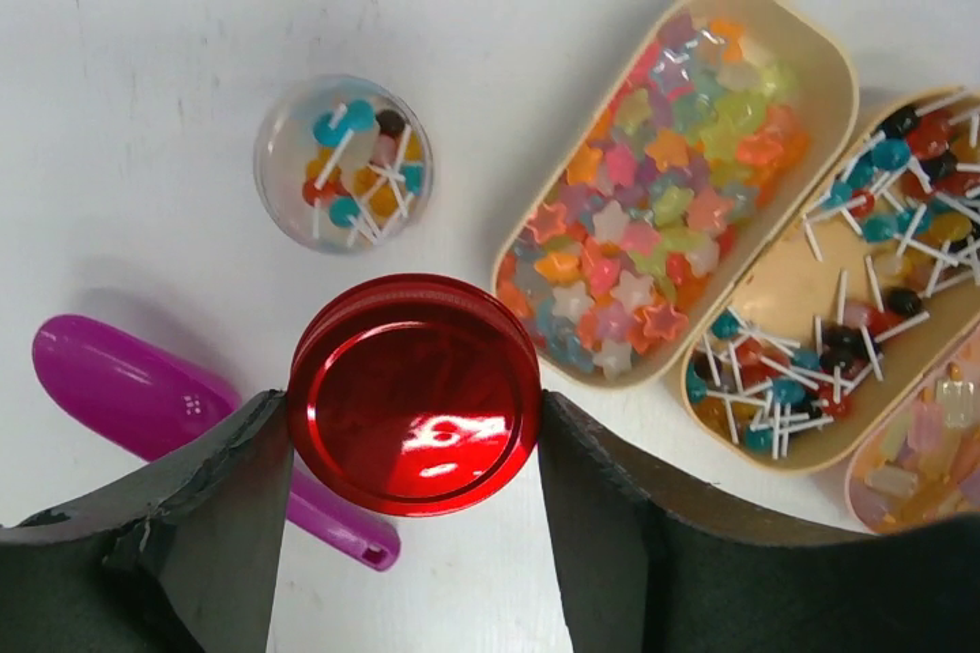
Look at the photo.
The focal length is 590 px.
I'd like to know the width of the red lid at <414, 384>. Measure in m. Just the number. 0.060
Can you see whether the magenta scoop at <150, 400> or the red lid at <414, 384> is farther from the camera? magenta scoop
